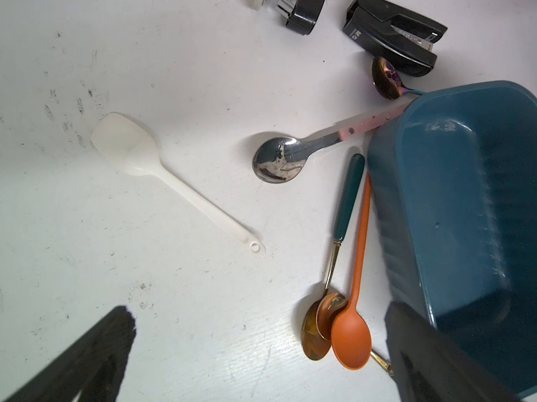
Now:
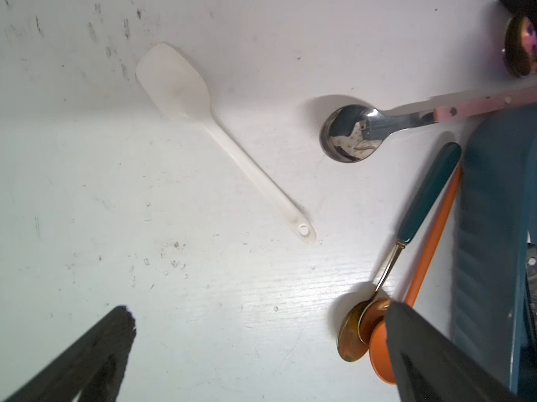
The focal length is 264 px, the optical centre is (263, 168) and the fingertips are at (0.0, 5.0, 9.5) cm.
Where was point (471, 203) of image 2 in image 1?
[380, 197]
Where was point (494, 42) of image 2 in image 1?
[369, 78]
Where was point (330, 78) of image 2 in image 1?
[255, 120]
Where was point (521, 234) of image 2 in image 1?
[410, 212]
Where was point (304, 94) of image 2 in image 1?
[237, 135]
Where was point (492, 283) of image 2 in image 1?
[406, 256]
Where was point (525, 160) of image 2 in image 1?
[397, 155]
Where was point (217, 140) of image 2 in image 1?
[170, 185]
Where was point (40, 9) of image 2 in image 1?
out of view
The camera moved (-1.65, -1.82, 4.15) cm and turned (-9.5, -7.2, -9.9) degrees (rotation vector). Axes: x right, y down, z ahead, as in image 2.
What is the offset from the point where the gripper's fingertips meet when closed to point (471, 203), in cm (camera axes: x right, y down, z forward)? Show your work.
In image 1: (380, 197)
Lens distortion: small
With the camera's turn undone = (380, 197) rotated by (9.5, 7.2, 9.9) degrees = (417, 177)
Disparity in x = 417 - 471 = -54 px
Pixels from centre = 417 - 263 = 154 px
Depth = (focal length × move right - pixels from centre × move ahead) / disparity = (264 × (-1.65) - 154 × 4.15) / (-54) = (-435.6 - 639.1) / (-54) = -1074.7 / (-54) = 19.9 cm
Right of the camera ≈ 15.7 cm
Down from the camera ≈ 2.5 cm
Offset = (right, down, depth) - fingertips = (15.7, 2.5, 19.9) - (0.0, 5.0, 9.5) = (15.7, -2.5, 10.4) cm
If I closed now, would that point be between the fingertips? no
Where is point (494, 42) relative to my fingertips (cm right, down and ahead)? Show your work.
In image 1: (369, 78)
Lens distortion: small
With the camera's turn undone = (369, 78) rotated by (9.5, 7.2, 9.9) degrees = (440, 44)
Disparity in x = 440 - 494 = -54 px
Pixels from centre = 440 - 263 = 177 px
Depth = (focal length × move right - pixels from centre × move ahead) / disparity = (264 × (-1.65) - 177 × 4.15) / (-54) = (-435.6 - 734.55) / (-54) = -1170.15 / (-54) = 21.7 cm
Right of the camera ≈ 19.1 cm
Down from the camera ≈ -9.7 cm
Offset = (right, down, depth) - fingertips = (19.1, -9.7, 21.7) - (0.0, 5.0, 9.5) = (19.1, -14.7, 12.2) cm
If I closed now, would that point be between the fingertips? no
